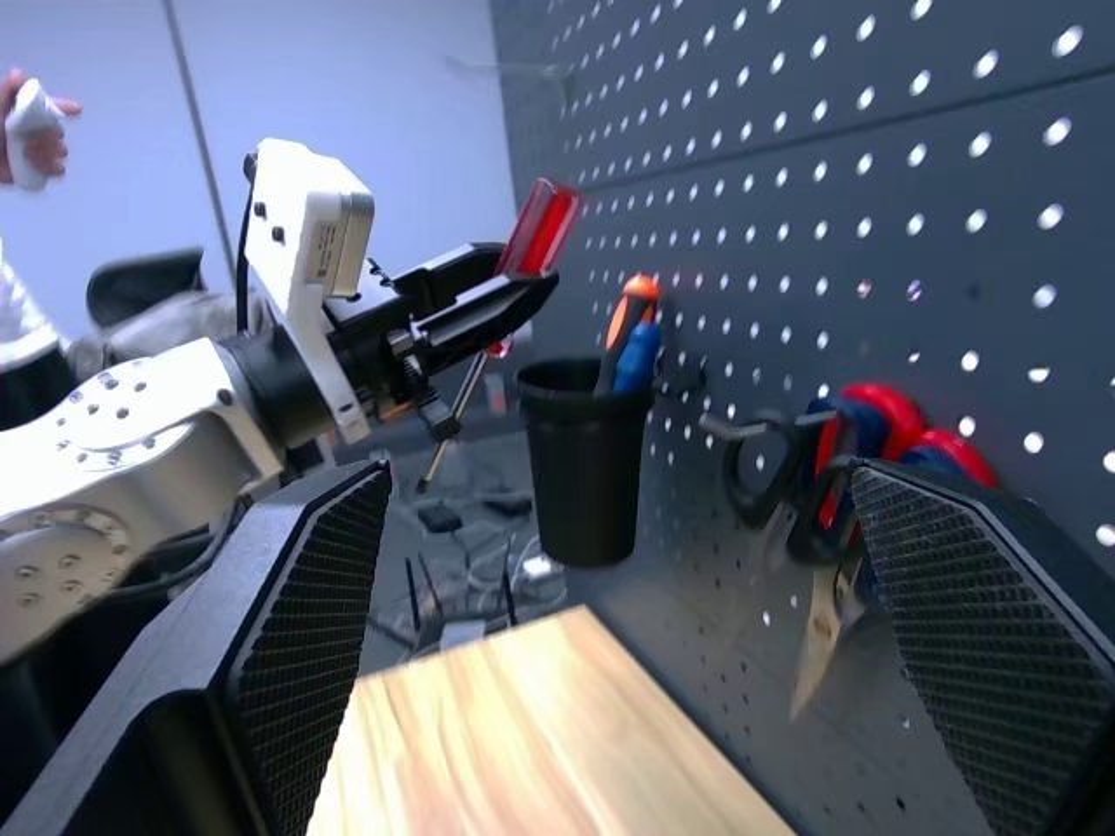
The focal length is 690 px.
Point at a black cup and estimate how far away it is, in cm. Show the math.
Location: (586, 539)
Edges: (531, 469), (640, 455)
Size in the image = sqrt((640 - 531)^2 + (469 - 455)^2) = 110 px
Actual size: about 6.3 cm
Distance from the camera = focal length * actual size / size in the image = 690 * 6.3 / 110 = 39.5 cm
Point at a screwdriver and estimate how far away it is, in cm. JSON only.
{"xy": [640, 291], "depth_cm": 38.5}
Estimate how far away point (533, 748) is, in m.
0.50
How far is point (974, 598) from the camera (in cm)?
7.7
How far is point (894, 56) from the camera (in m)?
0.23
